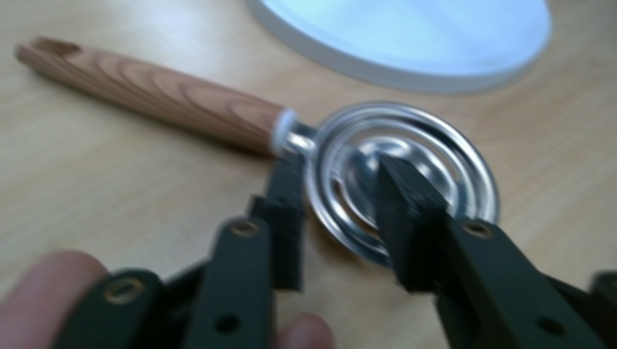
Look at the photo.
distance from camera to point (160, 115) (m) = 0.123
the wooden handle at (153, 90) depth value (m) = 0.120
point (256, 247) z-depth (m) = 0.063
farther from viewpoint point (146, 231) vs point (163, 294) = point (146, 231)
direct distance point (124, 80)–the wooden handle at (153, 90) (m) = 0.013
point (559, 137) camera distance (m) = 0.161
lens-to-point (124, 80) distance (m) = 0.122
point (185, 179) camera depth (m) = 0.120
